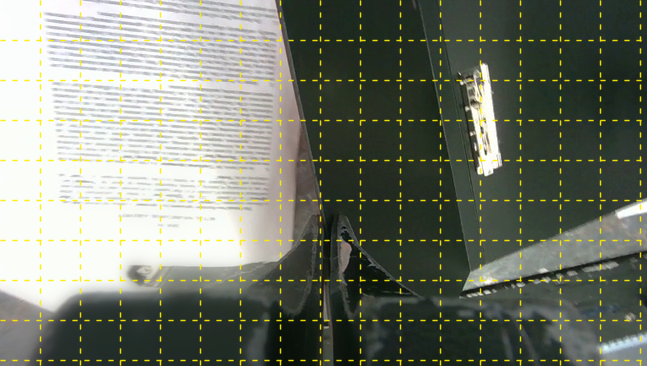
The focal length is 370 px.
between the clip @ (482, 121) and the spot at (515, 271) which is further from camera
The spot at (515, 271), it's more distant.
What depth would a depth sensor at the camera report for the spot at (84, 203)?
It's roughly 11.6 inches from the lens.
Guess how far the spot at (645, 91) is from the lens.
Depth: 14.1 inches.
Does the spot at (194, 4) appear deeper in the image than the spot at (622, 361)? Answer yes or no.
No
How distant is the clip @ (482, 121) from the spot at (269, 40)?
About 8.1 inches apart.
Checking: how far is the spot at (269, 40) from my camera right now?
Depth: 11.3 inches.
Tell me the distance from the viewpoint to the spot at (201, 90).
The camera is 11.3 inches from the spot at (201, 90).
